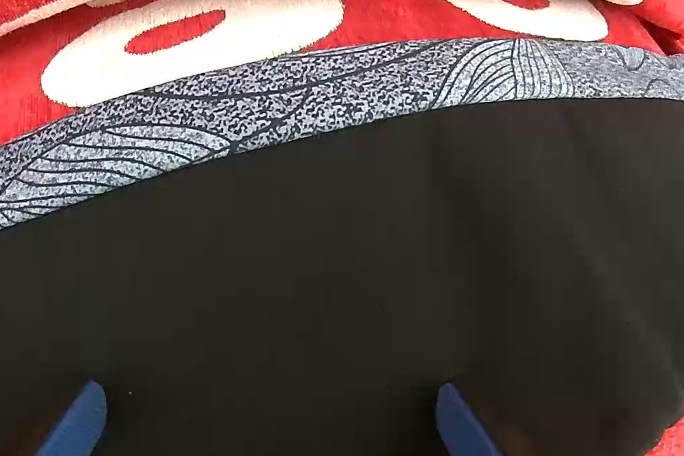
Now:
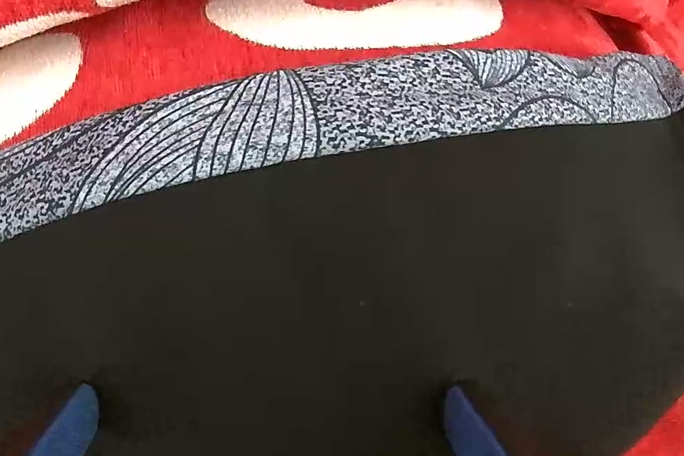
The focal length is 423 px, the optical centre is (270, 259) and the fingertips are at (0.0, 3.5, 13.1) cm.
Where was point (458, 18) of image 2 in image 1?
[584, 24]
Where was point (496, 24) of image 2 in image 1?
[604, 31]
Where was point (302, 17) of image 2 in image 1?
[500, 7]
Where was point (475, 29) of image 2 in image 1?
[594, 33]
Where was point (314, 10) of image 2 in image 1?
[505, 4]
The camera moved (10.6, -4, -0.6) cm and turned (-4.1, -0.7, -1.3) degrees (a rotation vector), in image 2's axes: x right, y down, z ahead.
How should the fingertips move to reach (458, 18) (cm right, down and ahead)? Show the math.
In image 1: (584, 24)
Lens distortion: too large to triangulate
Depth ≈ 14.3 cm
Right of the camera ≈ 7.9 cm
Down from the camera ≈ -10.1 cm
From the fingertips = (right, down, depth) - fingertips = (7.9, -10.1, 14.3) - (0.0, 3.5, 13.1) = (7.9, -13.6, 1.2) cm
Would closing now pinch that exact spot? no
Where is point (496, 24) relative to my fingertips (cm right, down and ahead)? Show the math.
In image 1: (604, 31)
Lens distortion: too large to triangulate
Depth ≈ 14.5 cm
Right of the camera ≈ 9.9 cm
Down from the camera ≈ -10.3 cm
From the fingertips = (right, down, depth) - fingertips = (9.9, -10.3, 14.5) - (0.0, 3.5, 13.1) = (9.9, -13.8, 1.4) cm
Would closing now pinch that exact spot? no
